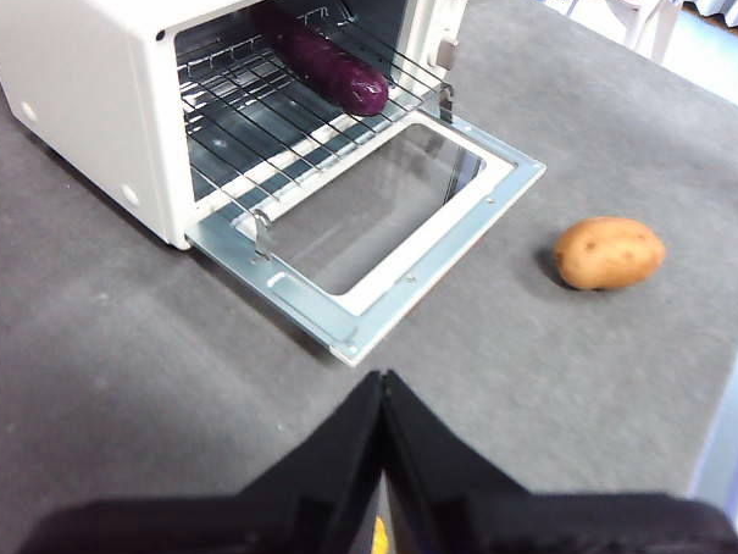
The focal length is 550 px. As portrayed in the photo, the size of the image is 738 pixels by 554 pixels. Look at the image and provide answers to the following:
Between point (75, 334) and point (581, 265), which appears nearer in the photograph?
point (75, 334)

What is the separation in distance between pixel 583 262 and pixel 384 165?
0.706ft

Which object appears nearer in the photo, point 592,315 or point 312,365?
point 312,365

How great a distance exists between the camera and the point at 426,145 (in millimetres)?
587

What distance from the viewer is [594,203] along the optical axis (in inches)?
22.49

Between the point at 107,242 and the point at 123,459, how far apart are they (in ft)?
0.59

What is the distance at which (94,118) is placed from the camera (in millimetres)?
371

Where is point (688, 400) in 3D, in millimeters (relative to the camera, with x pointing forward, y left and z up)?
(438, -255, -99)

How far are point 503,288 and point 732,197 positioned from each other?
1.102 ft

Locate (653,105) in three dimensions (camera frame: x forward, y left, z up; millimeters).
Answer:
(709, -366, 221)

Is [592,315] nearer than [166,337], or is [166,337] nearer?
[166,337]

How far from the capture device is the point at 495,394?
16.31 inches

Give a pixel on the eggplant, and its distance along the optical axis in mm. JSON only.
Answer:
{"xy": [325, 64], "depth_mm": 500}

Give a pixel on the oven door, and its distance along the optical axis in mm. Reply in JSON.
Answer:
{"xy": [384, 216], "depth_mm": 513}

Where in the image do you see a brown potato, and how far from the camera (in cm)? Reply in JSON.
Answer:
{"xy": [608, 253], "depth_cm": 45.6}

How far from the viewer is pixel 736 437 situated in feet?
1.39

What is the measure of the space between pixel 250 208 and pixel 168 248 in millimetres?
76

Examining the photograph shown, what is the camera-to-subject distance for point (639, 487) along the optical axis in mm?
387

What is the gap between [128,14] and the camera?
288 mm

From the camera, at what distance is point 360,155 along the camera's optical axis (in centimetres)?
49.8
